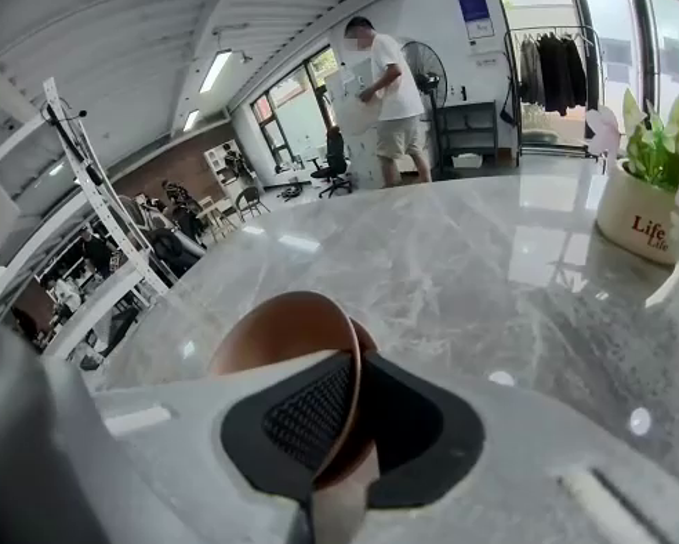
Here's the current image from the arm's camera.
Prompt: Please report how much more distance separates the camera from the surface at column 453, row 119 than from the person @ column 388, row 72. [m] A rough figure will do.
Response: 1.0 meters farther.

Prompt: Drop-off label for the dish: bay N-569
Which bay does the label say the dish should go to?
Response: Bay N-569

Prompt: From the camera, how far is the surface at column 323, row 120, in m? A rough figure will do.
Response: 3.7 meters.

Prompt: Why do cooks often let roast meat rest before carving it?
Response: So it keeps more of its juices.

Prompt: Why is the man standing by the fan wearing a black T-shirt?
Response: His T-shirt is white, not black.

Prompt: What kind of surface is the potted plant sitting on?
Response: It is sitting on a shiny grey tabletop with a marble-like pattern.

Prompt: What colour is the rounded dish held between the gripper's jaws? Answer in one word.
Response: Brown

